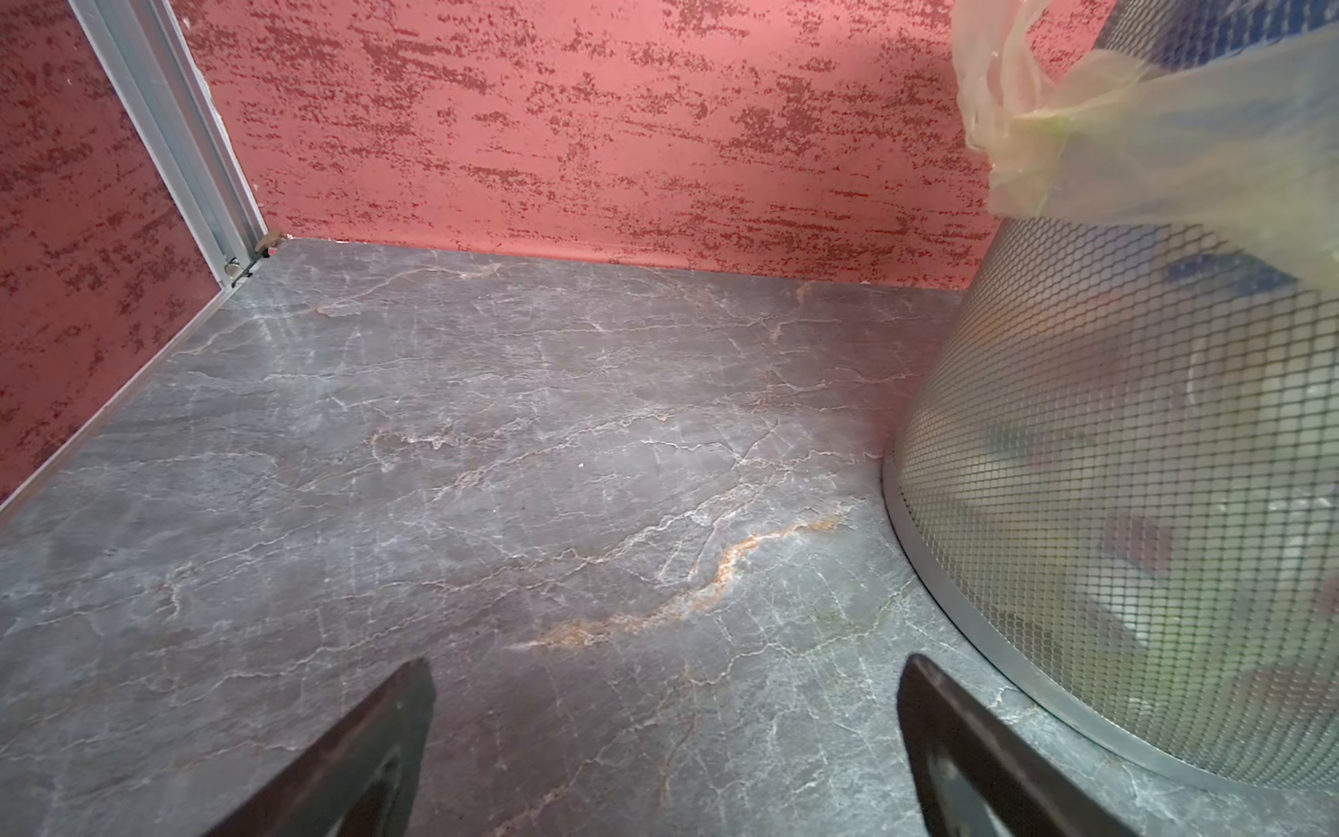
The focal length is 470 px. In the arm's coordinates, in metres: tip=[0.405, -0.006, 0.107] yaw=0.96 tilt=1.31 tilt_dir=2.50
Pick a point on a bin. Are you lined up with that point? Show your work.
Bin: pixel (1123, 471)
Going straight down, the gripper lands at: (625, 807)
Gap right in the image ~ 0.151 m
Gap up in the image ~ 0.064 m
Image right, in the arm's axes = (cos(yaw), sin(yaw)) = (cos(0.96), sin(0.96)) = (0.574, 0.819)
Image up, in the arm's axes = (-sin(yaw), cos(yaw)) = (-0.819, 0.574)
Move = gap right * image right + gap up * image up = 0.151 * (0.574, 0.819) + 0.064 * (-0.819, 0.574) = (0.034, 0.160) m
Goal = tip + move = (0.405, -0.006) + (0.034, 0.160) = (0.439, 0.154) m
Distance to move = sqrt(0.034**2 + 0.160**2) = 0.164 m
Lined up (within 0.02 m)? 0.164 >= 0.02, so no
